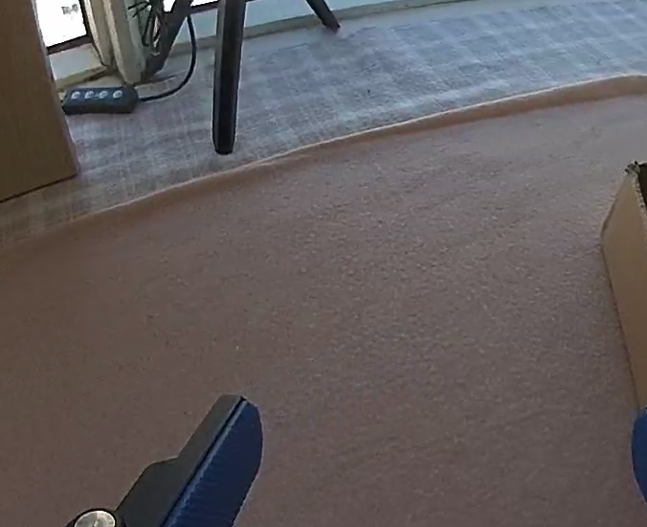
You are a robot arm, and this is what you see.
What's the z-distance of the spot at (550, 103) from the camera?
That's 0.436 m.
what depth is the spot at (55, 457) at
Roughly 0.272 m from the viewpoint.
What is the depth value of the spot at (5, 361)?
0.308 m.
